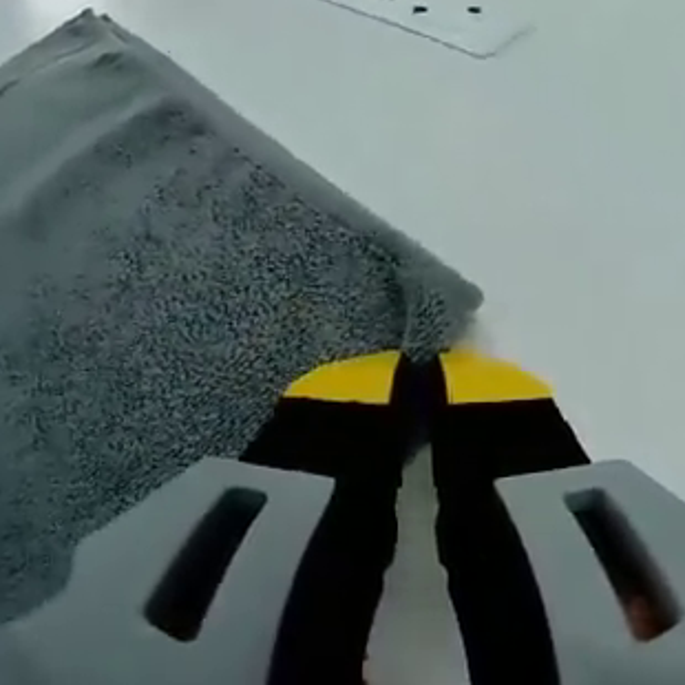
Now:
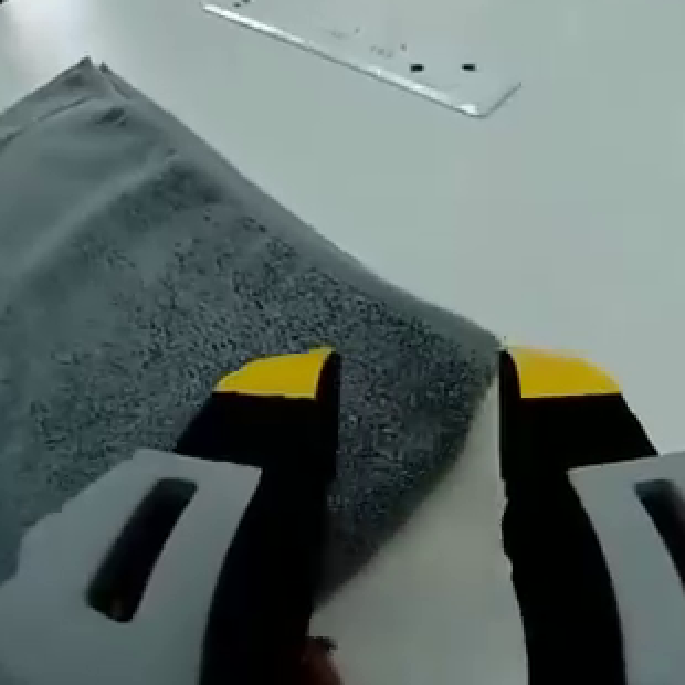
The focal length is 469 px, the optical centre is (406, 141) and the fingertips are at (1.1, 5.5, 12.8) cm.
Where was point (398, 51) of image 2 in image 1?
out of view
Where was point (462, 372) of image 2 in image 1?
[439, 313]
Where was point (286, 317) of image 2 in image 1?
[263, 248]
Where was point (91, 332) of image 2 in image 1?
[65, 265]
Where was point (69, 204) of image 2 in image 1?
[57, 144]
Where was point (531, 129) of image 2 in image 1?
[537, 70]
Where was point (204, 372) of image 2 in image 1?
[170, 304]
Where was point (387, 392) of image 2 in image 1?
[366, 333]
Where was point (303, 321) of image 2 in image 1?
[282, 253]
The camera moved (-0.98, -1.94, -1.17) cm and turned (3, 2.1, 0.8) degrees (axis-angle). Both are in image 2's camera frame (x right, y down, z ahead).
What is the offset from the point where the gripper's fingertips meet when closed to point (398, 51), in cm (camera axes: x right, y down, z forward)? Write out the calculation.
Match in image 1: out of view, so can't triangulate
Depth ≈ 31.3 cm
Right of the camera = (x - centre x) · depth / focal length = (398 - 406) · 31.3 / 469 = -0.5 cm
Down from the camera = (y - centre y) · depth / focal length = (51 - 141) · 31.3 / 469 = -6.0 cm
Offset = (right, down, depth) - fingertips = (-0.5, -6.0, 31.3) - (1.1, 5.5, 12.8) = (-1.6, -11.5, 18.5) cm
Between the fingers? no
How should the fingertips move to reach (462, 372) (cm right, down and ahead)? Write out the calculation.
Match in image 1: (439, 313)
Lens distortion: too large to triangulate
Depth ≈ 13.9 cm
Right of the camera ≈ 1.8 cm
Down from the camera ≈ 7.5 cm
Offset = (right, down, depth) - fingertips = (1.8, 7.5, 13.9) - (1.1, 5.5, 12.8) = (0.7, 2.0, 1.1) cm
Between the fingers? no
